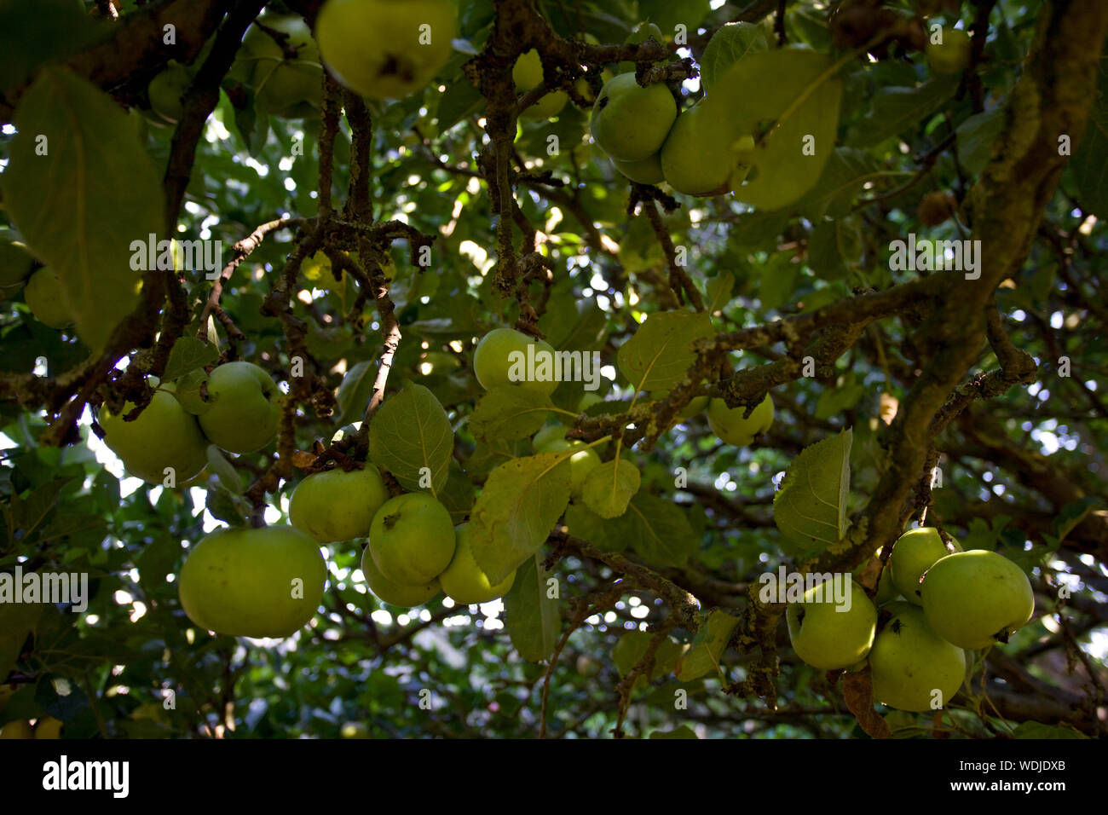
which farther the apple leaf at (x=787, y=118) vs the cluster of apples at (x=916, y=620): The cluster of apples.
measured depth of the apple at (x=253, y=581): 0.477 m.
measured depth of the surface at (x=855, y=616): 0.497 m.
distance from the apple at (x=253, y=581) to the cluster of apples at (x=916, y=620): 0.351 m.
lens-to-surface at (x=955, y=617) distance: 0.485 m.
